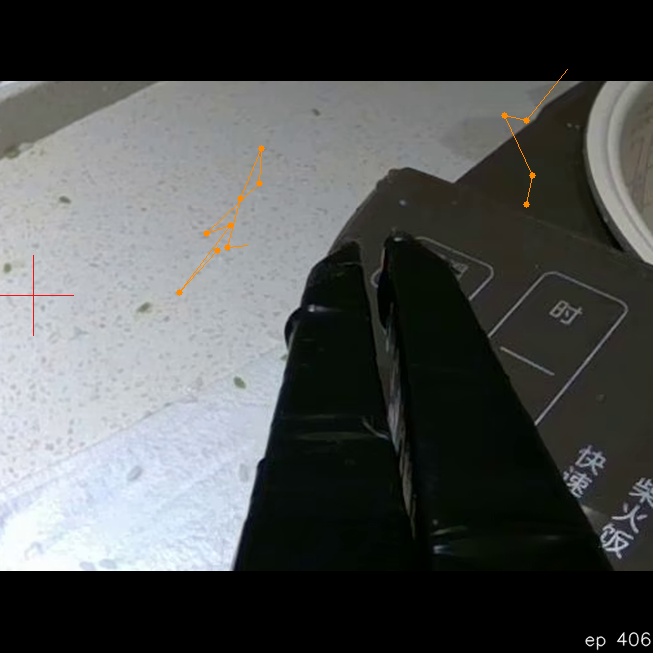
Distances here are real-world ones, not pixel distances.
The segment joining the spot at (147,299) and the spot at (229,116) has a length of 19.6 centimeters.
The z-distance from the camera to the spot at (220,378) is 41.4 centimeters.
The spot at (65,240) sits 49.8 centimeters from the camera.
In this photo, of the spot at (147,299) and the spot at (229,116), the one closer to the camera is the spot at (147,299).
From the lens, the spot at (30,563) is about 34.0 centimeters away.
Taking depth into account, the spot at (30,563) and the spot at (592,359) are 26.6 centimeters apart.
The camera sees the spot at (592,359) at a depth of 15.8 centimeters.
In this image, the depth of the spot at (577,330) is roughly 16.2 centimeters.
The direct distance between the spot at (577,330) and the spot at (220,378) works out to 27.3 centimeters.
